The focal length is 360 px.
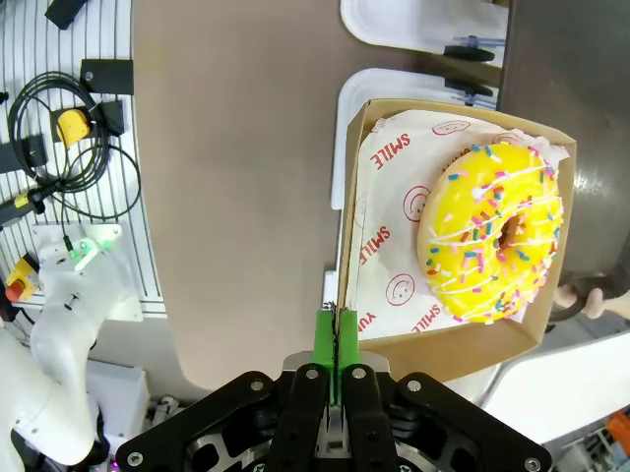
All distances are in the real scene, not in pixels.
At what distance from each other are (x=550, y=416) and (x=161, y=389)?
2078 millimetres

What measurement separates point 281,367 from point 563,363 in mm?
788

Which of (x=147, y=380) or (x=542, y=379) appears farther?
(x=147, y=380)

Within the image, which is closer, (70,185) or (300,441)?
(300,441)

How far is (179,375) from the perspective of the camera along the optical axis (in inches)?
74.91

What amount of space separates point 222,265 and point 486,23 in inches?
19.76

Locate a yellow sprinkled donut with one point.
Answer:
[492, 231]

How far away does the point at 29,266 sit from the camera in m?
0.603

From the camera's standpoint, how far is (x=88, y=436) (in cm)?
41.1

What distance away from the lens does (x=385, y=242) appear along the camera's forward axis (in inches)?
6.84

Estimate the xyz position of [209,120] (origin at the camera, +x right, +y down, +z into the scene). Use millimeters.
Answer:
(-134, -155, 415)

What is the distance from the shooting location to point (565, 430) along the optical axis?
1.162 m

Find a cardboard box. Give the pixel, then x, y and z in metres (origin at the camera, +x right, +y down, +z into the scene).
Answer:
[369, 211], at (0.025, -0.016, 0.168)

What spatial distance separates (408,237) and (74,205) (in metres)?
0.661

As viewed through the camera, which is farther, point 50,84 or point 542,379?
point 542,379

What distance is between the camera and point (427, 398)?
94 millimetres

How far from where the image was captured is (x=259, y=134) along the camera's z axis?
1.414 ft

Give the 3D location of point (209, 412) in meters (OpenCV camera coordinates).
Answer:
(-0.030, 0.047, 0.089)

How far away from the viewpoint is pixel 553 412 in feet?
3.263
